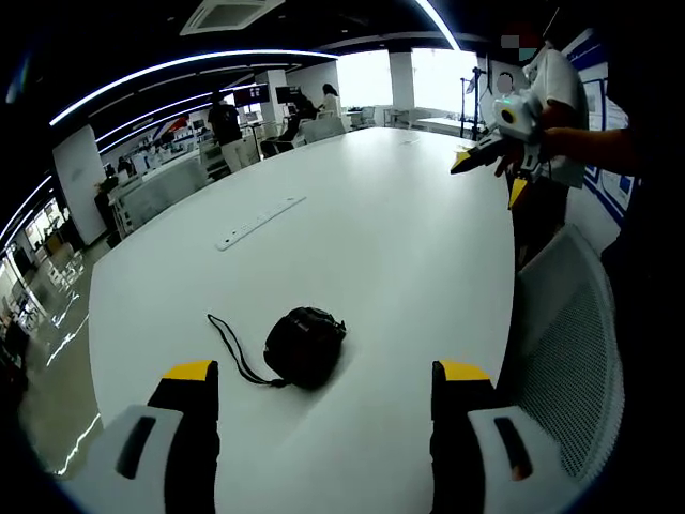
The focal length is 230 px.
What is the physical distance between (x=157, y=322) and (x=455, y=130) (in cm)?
403.5

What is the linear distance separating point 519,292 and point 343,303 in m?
0.337

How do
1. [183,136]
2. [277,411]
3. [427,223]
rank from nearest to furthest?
1. [277,411]
2. [427,223]
3. [183,136]

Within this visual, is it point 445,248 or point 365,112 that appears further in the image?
point 365,112

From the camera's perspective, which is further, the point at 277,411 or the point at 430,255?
the point at 430,255

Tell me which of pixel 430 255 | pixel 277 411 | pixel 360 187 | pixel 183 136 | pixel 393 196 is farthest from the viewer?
pixel 183 136

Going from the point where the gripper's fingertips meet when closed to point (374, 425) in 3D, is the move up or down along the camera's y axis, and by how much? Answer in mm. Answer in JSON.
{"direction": "down", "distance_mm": 123}

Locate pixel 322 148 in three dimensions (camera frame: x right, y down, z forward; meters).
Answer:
(-0.077, -0.650, 1.197)

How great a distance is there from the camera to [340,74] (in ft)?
15.876

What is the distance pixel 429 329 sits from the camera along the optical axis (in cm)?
28.5

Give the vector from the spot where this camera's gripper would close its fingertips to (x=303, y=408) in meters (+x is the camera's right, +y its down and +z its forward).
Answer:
(-0.041, 0.113, 0.104)

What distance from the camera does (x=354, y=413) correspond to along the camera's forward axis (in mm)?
211

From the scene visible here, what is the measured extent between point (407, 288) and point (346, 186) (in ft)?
1.463

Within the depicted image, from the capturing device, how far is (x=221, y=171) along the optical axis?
9.304 feet

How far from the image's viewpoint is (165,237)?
0.582m

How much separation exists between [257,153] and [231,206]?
121.64 inches

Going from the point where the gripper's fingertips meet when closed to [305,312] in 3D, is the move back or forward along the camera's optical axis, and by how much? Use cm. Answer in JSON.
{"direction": "forward", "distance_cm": 12.2}

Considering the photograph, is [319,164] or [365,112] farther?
[365,112]

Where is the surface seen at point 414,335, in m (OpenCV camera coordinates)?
(0.107, 0.102, 0.282)

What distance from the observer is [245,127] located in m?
3.169

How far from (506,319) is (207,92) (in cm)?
742.2

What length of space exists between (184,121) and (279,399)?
7.270 m

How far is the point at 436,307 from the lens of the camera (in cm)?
31.1

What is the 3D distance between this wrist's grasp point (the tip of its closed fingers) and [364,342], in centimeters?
17.8

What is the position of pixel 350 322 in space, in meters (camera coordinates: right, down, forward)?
(0.020, 0.088, 0.310)

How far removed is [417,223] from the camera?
490 millimetres

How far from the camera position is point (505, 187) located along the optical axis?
2.163 feet
